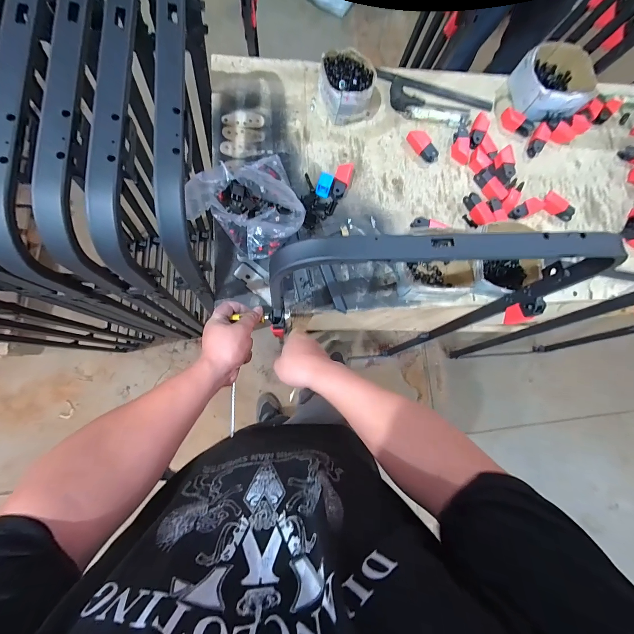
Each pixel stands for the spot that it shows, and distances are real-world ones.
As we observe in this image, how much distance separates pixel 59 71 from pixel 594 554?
0.70m

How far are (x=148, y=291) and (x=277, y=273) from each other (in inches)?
9.66

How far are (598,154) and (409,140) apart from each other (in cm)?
62.4

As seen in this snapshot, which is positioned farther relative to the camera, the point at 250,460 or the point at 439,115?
the point at 439,115

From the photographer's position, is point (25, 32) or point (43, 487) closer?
point (43, 487)

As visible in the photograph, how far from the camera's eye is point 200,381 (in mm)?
386

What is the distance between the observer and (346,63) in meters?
0.69

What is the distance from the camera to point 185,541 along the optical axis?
25.0 centimetres

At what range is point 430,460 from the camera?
1.093 feet

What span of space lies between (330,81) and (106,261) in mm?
619

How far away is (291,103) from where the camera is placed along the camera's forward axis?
2.367 ft

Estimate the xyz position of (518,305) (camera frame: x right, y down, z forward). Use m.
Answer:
(0.402, -0.022, 0.593)

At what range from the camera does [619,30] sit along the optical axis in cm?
83.5

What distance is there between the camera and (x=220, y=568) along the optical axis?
228 millimetres

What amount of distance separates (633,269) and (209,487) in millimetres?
1233

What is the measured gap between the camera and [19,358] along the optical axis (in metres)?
1.21

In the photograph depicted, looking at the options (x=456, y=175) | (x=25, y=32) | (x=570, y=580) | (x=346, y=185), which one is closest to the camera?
(x=570, y=580)

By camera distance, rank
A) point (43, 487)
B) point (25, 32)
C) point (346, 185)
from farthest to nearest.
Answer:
point (346, 185) > point (25, 32) > point (43, 487)

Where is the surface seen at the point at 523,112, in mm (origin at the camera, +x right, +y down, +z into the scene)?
(558, -553, 804)

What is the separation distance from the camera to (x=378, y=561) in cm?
21.7

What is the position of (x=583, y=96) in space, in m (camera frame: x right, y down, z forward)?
(0.702, -0.580, 0.784)

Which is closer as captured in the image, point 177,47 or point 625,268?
point 177,47

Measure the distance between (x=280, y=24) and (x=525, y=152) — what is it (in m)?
2.00
